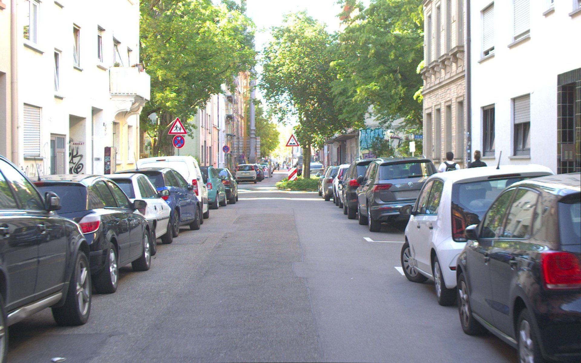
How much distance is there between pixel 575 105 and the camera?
20.7 metres

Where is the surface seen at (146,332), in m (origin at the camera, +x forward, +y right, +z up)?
(9.49, -1.30, -1.41)

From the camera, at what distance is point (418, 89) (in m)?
46.8

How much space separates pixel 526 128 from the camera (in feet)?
83.3

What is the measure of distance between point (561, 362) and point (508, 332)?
141 centimetres

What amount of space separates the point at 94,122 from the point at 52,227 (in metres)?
25.3

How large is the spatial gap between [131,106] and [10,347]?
31194 mm

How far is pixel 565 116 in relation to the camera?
2117cm

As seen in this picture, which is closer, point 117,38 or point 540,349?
point 540,349

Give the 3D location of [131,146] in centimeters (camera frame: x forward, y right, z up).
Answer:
(4077, -617, 122)

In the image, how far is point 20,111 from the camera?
2383 cm

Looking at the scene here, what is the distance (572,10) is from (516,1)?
520 centimetres

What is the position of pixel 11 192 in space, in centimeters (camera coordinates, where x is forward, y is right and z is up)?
(804, -215, -11)

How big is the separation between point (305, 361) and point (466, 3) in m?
27.0

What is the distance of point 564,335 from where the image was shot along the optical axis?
6.57 m

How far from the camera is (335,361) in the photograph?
7.97 meters

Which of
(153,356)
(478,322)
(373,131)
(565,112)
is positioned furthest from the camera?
(373,131)

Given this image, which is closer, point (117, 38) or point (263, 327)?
point (263, 327)

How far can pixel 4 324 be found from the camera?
23.8ft

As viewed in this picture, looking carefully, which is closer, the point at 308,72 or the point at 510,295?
the point at 510,295

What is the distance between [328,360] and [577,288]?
2265 millimetres

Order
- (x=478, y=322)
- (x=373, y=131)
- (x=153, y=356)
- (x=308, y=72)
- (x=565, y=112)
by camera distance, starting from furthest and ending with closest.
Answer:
(x=373, y=131)
(x=308, y=72)
(x=565, y=112)
(x=478, y=322)
(x=153, y=356)

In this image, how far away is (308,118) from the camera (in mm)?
64157
